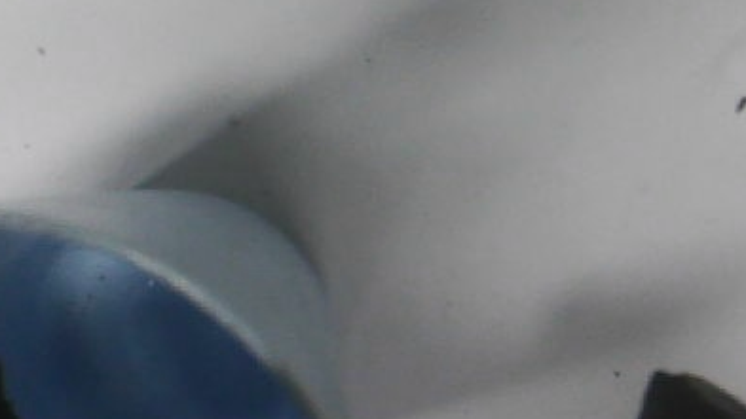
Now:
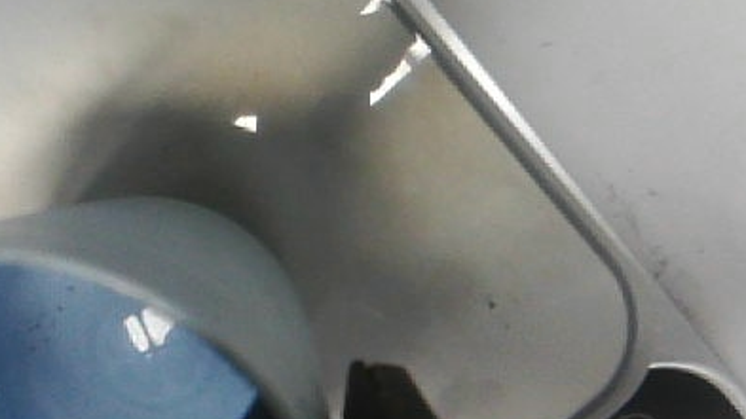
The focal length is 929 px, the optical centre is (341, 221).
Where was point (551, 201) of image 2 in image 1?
out of view
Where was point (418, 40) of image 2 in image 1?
out of view
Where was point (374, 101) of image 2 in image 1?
out of view
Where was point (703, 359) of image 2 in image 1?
out of view
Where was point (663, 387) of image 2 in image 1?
out of view
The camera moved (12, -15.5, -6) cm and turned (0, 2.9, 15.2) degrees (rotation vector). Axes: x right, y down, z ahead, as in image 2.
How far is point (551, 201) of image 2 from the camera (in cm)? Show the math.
Match in image 1: out of view, so can't triangulate
Depth by eye: about 16.6 cm
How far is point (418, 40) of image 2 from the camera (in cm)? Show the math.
Match in image 1: out of view, so can't triangulate
Depth by eye: about 16.0 cm
